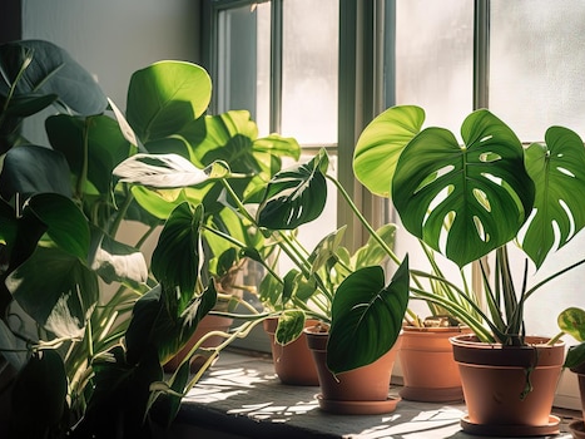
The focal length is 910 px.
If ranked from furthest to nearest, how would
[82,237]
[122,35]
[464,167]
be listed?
1. [122,35]
2. [82,237]
3. [464,167]

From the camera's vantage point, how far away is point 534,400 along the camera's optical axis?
4.28 ft

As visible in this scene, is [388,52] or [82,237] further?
[388,52]

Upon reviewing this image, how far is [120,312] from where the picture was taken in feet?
5.83

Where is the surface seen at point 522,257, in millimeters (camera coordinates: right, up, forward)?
(414, -69, 1630)

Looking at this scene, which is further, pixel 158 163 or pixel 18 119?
pixel 18 119

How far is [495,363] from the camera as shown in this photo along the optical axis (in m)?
1.30

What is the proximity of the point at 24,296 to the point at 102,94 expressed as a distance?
542 millimetres

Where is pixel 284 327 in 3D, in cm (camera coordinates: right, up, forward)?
(-1, -18, 148)

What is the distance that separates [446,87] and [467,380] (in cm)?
63

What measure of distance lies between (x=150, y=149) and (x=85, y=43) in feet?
1.46

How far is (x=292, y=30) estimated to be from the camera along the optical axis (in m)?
2.05

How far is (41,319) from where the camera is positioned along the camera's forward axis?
58.0 inches

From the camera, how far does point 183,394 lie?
1.45m

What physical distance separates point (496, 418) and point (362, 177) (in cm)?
43

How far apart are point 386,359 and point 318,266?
7.8 inches

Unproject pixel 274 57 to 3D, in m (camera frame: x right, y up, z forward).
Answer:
(-0.04, 0.37, 2.07)

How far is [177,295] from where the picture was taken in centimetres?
141

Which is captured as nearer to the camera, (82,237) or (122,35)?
(82,237)

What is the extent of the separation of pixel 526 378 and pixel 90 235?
30.3 inches

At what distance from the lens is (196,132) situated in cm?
180

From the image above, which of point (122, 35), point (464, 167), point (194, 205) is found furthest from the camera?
point (122, 35)

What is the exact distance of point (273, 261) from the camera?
1972 millimetres
